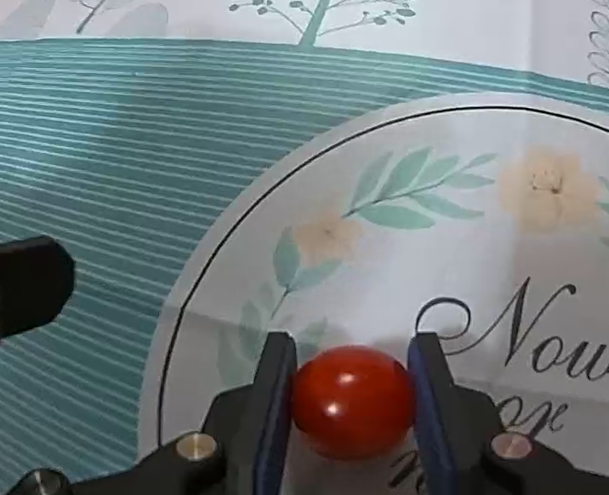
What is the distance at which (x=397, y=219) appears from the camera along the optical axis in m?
0.152

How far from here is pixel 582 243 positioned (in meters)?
0.136

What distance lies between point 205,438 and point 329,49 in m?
0.154

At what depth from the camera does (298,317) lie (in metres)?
0.145

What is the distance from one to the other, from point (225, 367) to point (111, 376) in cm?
3.8

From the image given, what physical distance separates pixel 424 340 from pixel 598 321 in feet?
0.180

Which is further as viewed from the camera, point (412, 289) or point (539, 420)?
point (412, 289)

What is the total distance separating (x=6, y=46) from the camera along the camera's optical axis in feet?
0.804

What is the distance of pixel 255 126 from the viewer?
0.178m

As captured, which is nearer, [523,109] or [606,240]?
[606,240]

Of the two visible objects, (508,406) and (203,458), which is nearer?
(203,458)

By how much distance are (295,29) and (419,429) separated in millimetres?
161

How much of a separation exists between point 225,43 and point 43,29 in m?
0.124

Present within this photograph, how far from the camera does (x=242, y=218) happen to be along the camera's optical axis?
0.163 meters

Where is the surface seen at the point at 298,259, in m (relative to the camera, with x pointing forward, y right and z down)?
(0.153, -0.002, 0.004)

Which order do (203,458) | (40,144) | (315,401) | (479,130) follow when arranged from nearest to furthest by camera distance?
(203,458)
(315,401)
(479,130)
(40,144)

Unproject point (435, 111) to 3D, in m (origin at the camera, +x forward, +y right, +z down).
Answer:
(0.167, 0.044, -0.045)

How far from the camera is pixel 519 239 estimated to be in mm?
142

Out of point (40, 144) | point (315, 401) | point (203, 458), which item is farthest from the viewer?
point (40, 144)

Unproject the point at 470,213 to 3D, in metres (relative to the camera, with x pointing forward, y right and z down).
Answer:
(0.148, 0.049, -0.010)

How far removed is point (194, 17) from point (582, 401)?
0.213 m

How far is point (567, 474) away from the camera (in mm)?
66

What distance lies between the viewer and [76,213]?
0.179 metres
